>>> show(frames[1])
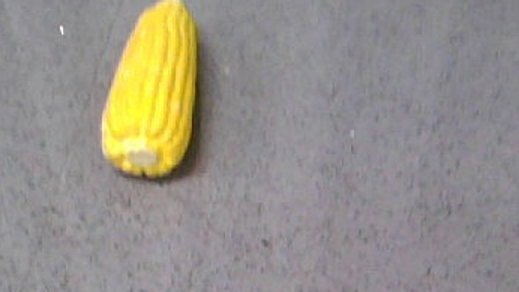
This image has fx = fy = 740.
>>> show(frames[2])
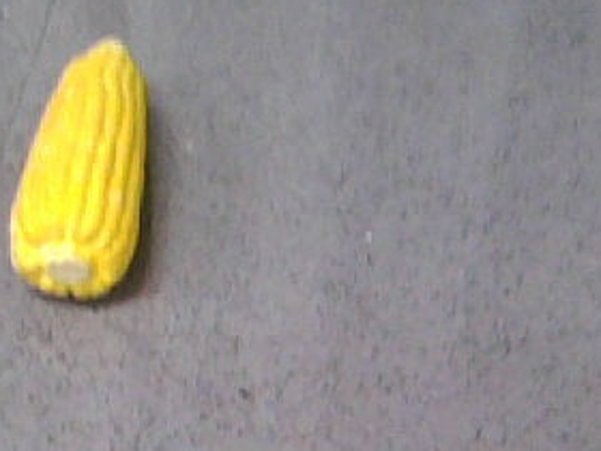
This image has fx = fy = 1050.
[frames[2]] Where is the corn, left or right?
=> Left.
